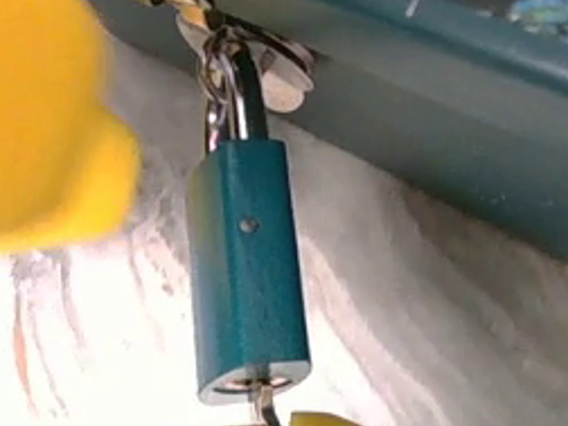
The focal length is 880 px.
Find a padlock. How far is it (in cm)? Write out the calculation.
Location: (253, 348)
Opposite edges: (229, 25), (256, 398)
Span in pixels = √((256 - 229)² + (398 - 25)²) = 374 px
Actual span ≈ 3.9 cm
Depth = focal length × actual span / span in pixels = 880 × 3.9 / 374 = 9.2 cm
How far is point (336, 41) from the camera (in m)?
0.080
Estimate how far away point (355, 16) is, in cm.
7.2
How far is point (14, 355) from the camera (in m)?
0.170
